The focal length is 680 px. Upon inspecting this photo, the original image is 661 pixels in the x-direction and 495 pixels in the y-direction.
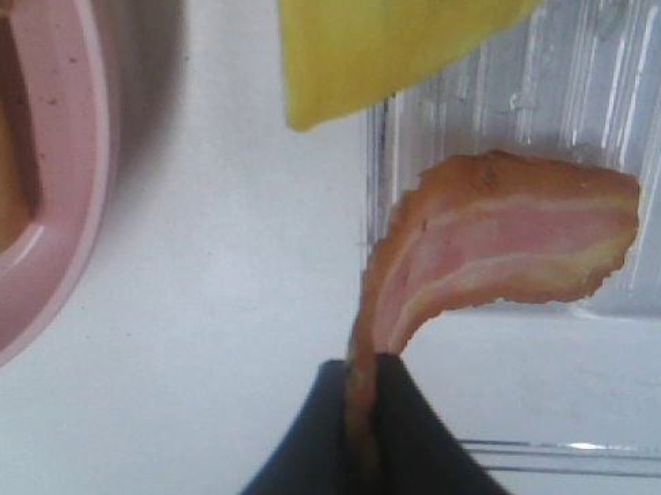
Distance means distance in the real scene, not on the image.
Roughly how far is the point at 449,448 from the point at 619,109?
0.118 m

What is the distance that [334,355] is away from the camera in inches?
8.50

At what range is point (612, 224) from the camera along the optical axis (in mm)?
172

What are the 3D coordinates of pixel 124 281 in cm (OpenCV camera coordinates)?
(-6.2, 1.0, 20.6)

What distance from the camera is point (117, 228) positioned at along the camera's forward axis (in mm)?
197

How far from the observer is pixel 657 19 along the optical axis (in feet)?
0.519

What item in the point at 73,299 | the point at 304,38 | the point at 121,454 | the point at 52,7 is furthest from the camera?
the point at 121,454

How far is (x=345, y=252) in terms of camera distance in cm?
19.6

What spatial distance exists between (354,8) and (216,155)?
0.091 metres

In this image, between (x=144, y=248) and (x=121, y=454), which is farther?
(x=121, y=454)

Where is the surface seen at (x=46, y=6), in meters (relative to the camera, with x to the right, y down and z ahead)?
(-0.065, -0.056, 0.158)

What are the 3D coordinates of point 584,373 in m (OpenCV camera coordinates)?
(0.079, 0.039, 0.213)

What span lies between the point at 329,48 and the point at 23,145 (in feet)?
0.354

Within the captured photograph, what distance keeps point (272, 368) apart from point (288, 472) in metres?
0.138

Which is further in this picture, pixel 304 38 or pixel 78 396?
pixel 78 396

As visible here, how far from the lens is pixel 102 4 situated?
0.149 m

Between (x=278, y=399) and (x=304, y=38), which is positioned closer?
(x=304, y=38)

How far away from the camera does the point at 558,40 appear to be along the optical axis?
0.532ft

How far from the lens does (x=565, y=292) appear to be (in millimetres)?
182

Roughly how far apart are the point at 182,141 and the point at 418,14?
89 mm

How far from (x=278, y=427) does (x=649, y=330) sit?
12.2 centimetres

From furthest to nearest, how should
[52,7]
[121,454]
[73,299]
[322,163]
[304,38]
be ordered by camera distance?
[121,454]
[73,299]
[322,163]
[52,7]
[304,38]

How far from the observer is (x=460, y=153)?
0.582 feet
